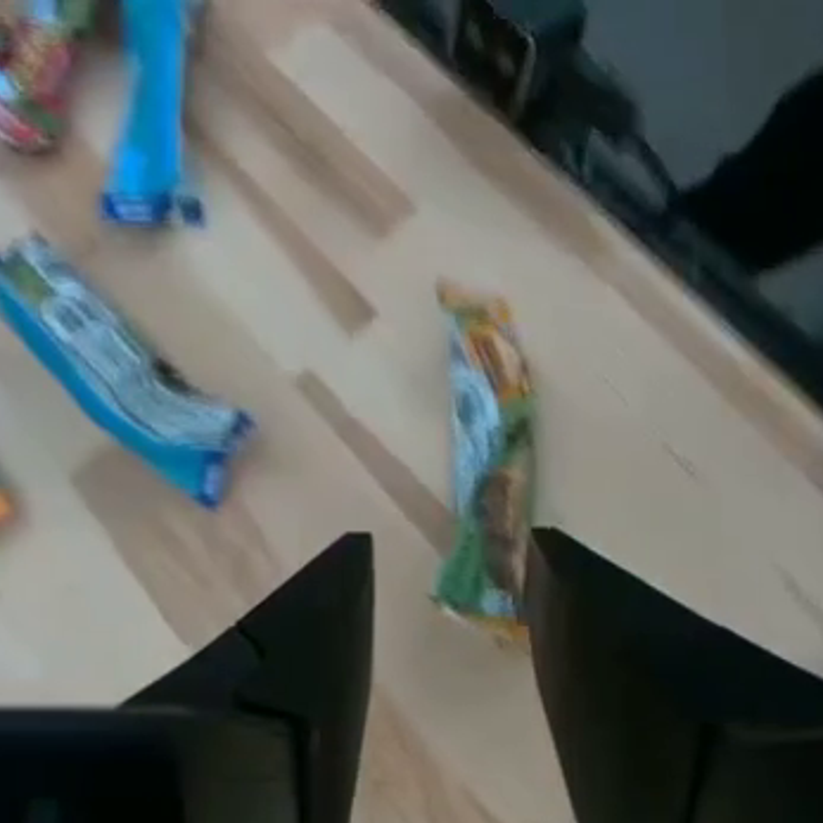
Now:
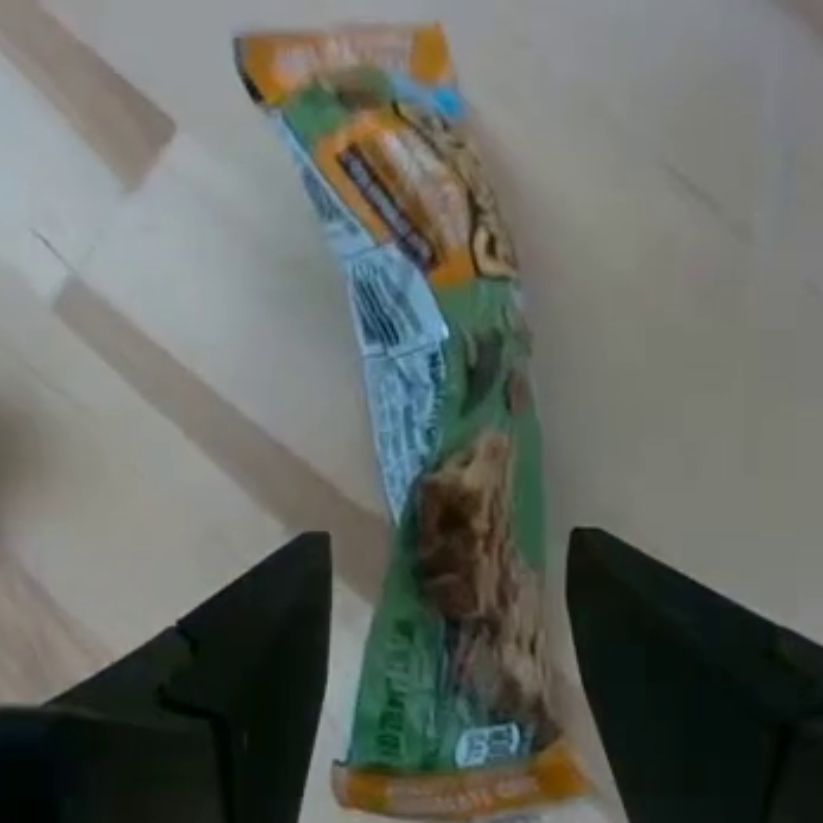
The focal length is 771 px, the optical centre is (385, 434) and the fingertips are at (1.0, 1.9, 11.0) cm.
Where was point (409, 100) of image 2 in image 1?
[497, 323]
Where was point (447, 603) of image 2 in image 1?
[490, 526]
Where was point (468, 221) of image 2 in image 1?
[520, 373]
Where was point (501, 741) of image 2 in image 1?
[504, 601]
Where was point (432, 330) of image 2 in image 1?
[491, 419]
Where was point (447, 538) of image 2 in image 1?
[494, 501]
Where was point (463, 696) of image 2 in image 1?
[492, 572]
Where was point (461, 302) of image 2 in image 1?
[510, 407]
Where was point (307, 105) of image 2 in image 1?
[458, 314]
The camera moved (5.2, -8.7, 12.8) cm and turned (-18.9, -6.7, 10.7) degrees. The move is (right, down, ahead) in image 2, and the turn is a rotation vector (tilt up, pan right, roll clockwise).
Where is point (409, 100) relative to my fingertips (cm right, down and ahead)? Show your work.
In image 1: (497, 323)
Lens distortion: small
Without the rotation = (497, 323) rotated by (18.9, 6.7, -10.7) degrees = (558, 2)
Shift in x = 558 − 409 = 149 px
Pixels from centre = 558 − 385 = 173 px
Depth = (focal length × move right − pixels from centre × move ahead) ÷ shift = (771 × 5.2 − 173 × 12.8) ÷ 149 = (4009.2 − 2214.4) ÷ 149 = 1794.8 ÷ 149 = 12.0 cm
Right of the camera = (x − centre x) × depth ÷ focal length = (409 − 385) × 12.0 ÷ 771 = 0.4 cm
Down from the camera = (y − centre y) × depth ÷ focal length = (100 − 434) × 12.0 ÷ 771 = -5.2 cm
Offset = (right, down, depth) − fingertips = (0.4, -5.2, 12.0) − (1.0, 1.9, 11.0) = (-0.6, -7.1, 1.0) cm
Is that point where the fingertips would close? no
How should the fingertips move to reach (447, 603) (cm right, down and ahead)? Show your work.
In image 1: (490, 526)
Lens distortion: small
Without the rotation = (490, 526) rotated by (18.9, 6.7, -10.7) degrees = (579, 238)
Shift in y = 238 − 603 = -365 px
Pixels from centre = 238 − 434 = -196 px
Depth = (focal length × move down − pixels from centre × move ahead) ÷ shift = (771 × (-8.7) − (-196) × 12.8) ÷ (-365) = (-6707.7 − (-2508.8)) ÷ (-365) = -4198.9 ÷ (-365) = 11.5 cm
Right of the camera = (x − centre x) × depth ÷ focal length = (447 − 385) × 11.5 ÷ 771 = 0.9 cm
Down from the camera = (y − centre y) × depth ÷ focal length = (603 − 434) × 11.5 ÷ 771 = 2.5 cm
Offset = (right, down, depth) − fingertips = (0.9, 2.5, 11.5) − (1.0, 1.9, 11.0) = (-0.1, 0.6, 0.5) cm
Is that point where the fingertips would close? yes
